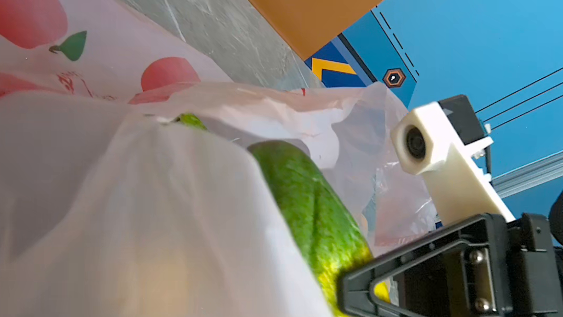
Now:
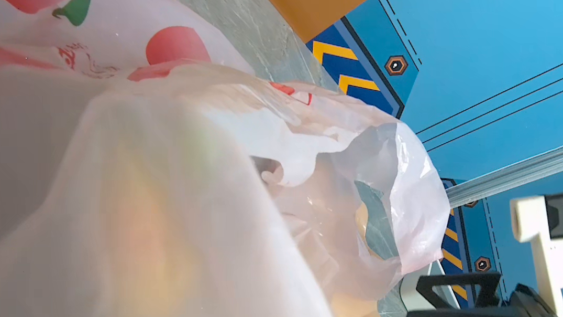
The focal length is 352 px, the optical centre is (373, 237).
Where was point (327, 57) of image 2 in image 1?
[325, 73]
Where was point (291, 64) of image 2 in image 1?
[290, 81]
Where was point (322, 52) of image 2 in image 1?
[321, 68]
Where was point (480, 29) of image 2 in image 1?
[475, 39]
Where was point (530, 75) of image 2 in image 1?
[528, 82]
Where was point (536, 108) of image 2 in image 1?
[535, 113]
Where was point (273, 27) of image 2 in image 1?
[272, 47]
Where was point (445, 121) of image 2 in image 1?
hidden
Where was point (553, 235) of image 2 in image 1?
moved
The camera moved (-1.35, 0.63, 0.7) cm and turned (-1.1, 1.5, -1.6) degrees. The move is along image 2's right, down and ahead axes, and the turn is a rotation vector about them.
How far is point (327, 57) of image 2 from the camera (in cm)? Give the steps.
Match in image 1: (325, 73)
Lens distortion: small, but non-square pixels can throw off triangulation
Depth by eye ≈ 69.3 cm
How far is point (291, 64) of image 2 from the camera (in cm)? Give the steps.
Match in image 1: (290, 81)
Lens distortion: small, but non-square pixels can throw off triangulation
Depth by eye ≈ 58.0 cm
